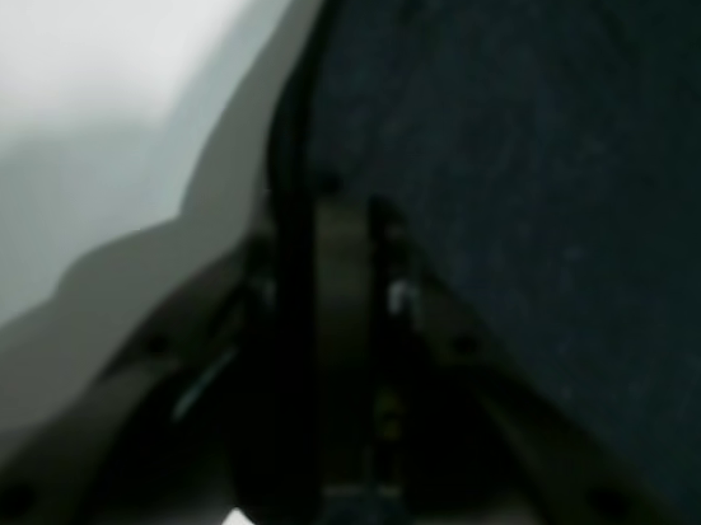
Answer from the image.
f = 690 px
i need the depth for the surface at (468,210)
0.131 meters
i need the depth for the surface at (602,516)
0.063 meters
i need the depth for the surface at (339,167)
0.120 meters
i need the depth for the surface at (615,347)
0.146 meters
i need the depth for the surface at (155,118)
0.121 meters
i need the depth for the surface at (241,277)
0.096 meters
